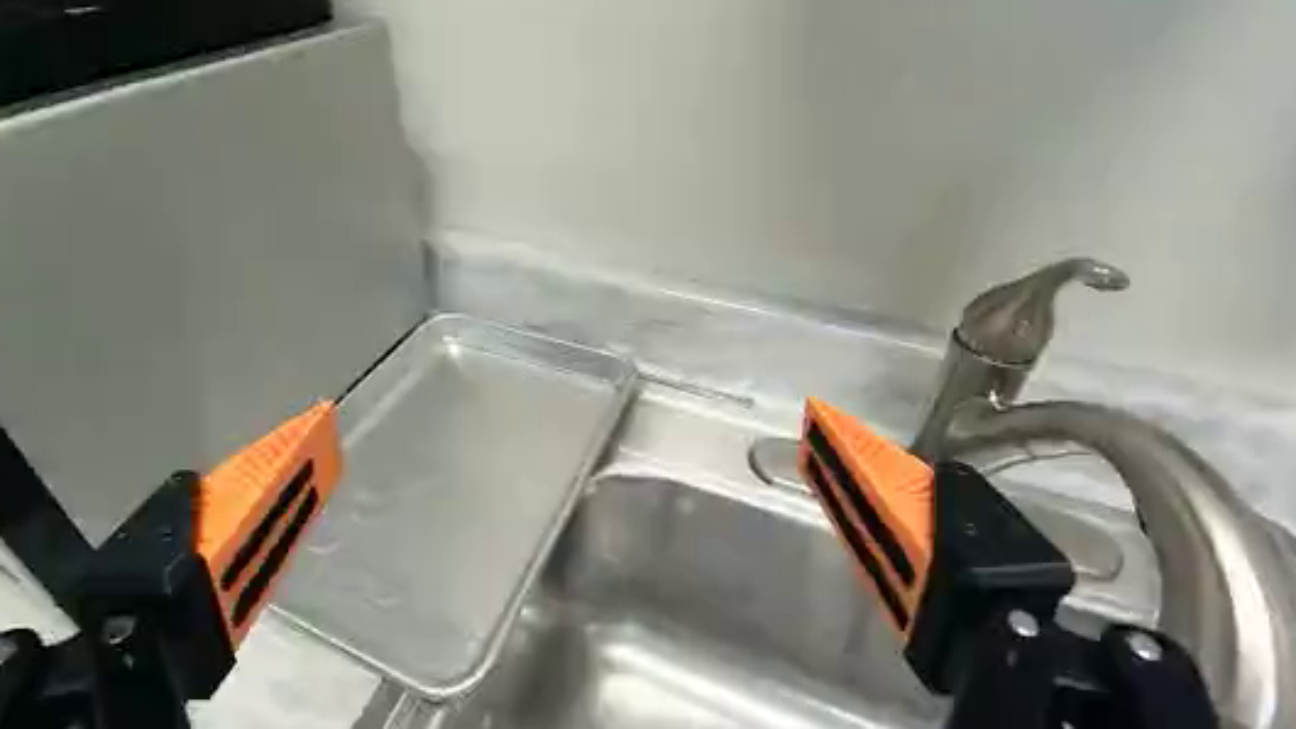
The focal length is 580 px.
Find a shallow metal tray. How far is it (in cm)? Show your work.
Position in the image: (475, 431)
Opposite edges: (354, 654), (520, 333)
Span in the image = √((520 - 354)² + (654 - 333)²) = 361 px
Actual span ≈ 31.9 cm
Depth = focal length · actual span / span in the image = 580 · 31.9 / 361 = 51.3 cm
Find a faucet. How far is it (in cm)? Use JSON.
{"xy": [1223, 627], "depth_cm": 19.9}
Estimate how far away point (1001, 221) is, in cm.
43.6
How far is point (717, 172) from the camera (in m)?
0.501
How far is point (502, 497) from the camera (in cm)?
46.4
